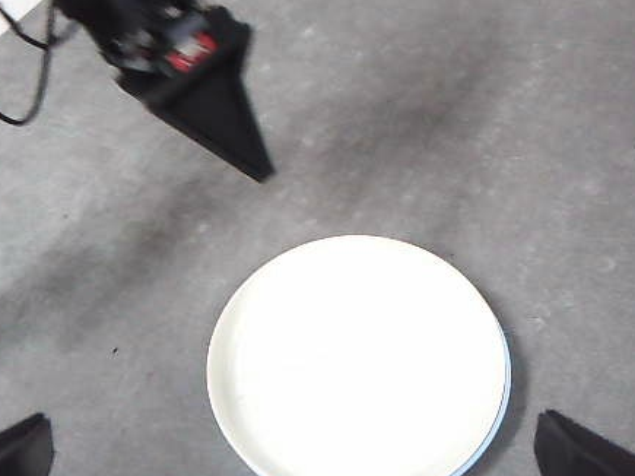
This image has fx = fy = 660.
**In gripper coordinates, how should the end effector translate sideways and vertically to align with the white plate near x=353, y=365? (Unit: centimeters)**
It's 4.3 centimeters to the right and 16.0 centimeters down in the gripper's frame.

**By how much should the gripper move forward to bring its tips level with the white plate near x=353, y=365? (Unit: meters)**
0.313 meters.

